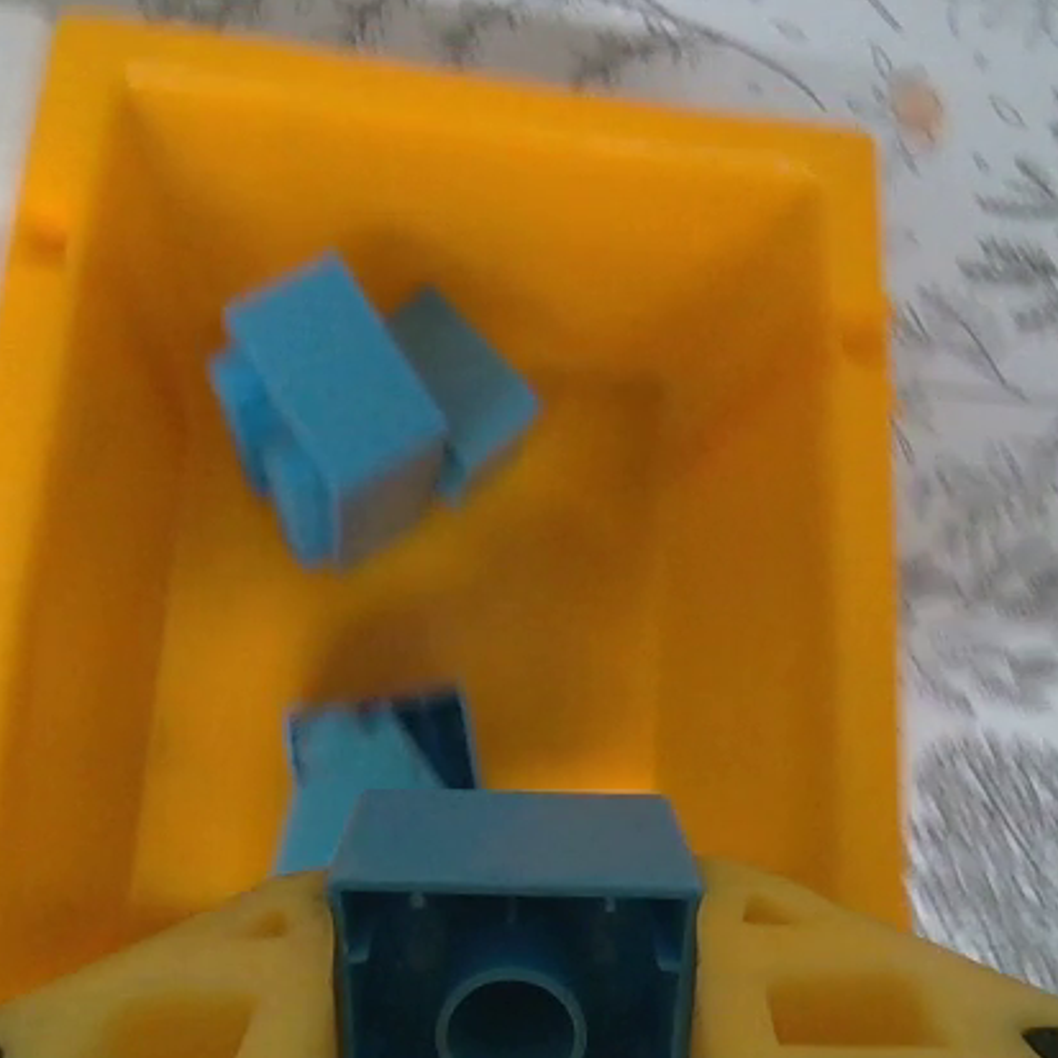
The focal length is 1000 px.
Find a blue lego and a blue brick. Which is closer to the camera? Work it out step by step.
Blue lego: at (518, 928), depth ≈ 7.6 cm
Blue brick: at (318, 388), depth ≈ 14.1 cm
Depths: 7.6 < 14.1
Closer to the camera: blue lego
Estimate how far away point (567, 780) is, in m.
0.197
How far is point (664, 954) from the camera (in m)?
0.075
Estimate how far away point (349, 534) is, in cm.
16.7
